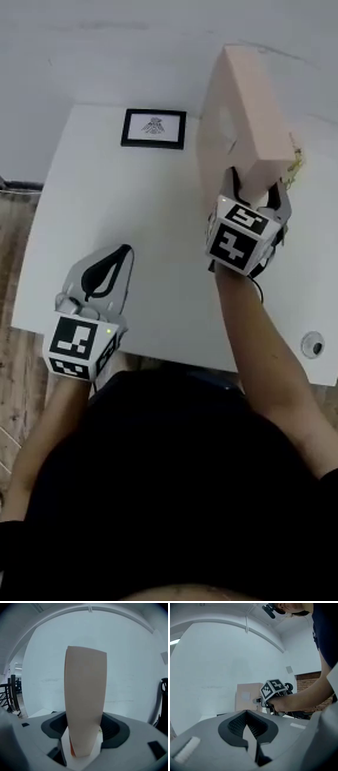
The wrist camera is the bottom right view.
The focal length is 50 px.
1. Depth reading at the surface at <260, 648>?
73.2 cm
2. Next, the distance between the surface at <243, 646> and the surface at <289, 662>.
138.3 cm
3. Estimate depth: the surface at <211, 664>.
35.4 cm
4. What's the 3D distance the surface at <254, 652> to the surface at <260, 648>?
19.8 cm
